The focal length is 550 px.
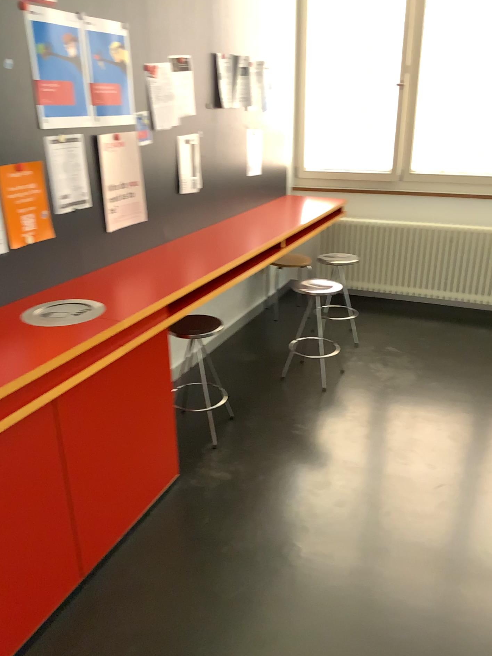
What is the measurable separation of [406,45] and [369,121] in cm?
61

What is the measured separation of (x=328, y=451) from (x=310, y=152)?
3.02m

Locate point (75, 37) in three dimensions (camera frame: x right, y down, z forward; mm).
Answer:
(-667, -1135, 2151)

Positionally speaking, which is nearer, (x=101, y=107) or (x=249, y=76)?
(x=101, y=107)

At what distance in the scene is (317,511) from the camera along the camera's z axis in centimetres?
230

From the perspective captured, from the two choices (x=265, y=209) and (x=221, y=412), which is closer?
(x=221, y=412)

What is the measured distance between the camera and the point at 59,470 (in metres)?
1.74

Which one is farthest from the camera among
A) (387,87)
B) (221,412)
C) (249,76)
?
(387,87)

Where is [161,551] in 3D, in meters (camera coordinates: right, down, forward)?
(-0.32, 0.84, 2.10)

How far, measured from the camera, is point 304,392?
3.28 metres

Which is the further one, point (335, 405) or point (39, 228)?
point (335, 405)

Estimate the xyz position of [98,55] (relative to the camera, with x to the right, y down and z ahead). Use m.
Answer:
(-0.61, -1.13, 2.28)

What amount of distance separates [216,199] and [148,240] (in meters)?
0.79

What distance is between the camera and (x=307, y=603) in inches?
74.1

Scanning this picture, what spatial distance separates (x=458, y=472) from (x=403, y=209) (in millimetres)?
2549

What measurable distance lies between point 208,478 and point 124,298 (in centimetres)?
94

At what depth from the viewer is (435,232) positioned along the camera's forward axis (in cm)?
437

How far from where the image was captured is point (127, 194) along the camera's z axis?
2.59 m

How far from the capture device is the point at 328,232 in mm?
4710

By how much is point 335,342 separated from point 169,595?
92.0 inches

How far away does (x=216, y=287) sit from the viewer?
251 centimetres

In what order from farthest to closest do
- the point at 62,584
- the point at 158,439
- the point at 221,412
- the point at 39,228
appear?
the point at 221,412
the point at 158,439
the point at 39,228
the point at 62,584

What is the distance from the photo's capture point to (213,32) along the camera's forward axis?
3.08 meters
